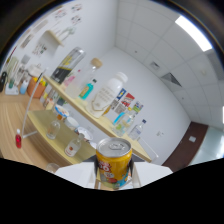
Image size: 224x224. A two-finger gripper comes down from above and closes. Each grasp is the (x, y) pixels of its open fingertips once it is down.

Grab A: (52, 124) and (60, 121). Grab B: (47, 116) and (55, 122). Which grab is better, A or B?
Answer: A

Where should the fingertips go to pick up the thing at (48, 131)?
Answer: [[52, 119], [60, 126]]

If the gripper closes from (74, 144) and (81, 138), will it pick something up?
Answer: Yes

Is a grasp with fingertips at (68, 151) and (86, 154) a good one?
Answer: No

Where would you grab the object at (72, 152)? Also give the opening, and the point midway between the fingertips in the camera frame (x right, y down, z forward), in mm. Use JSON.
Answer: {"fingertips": [[70, 136], [85, 146]], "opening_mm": 57, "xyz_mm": [-108, 93, 251]}

